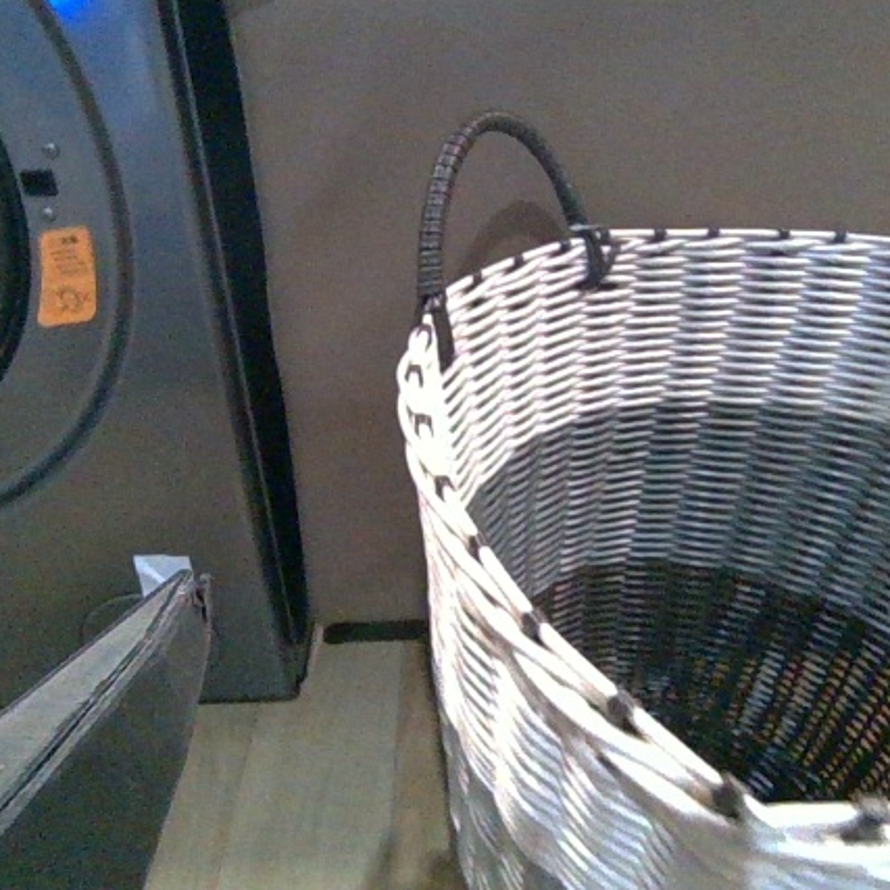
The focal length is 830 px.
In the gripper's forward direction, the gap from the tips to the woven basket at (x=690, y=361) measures 30.1 cm.
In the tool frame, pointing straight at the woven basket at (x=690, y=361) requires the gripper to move down.
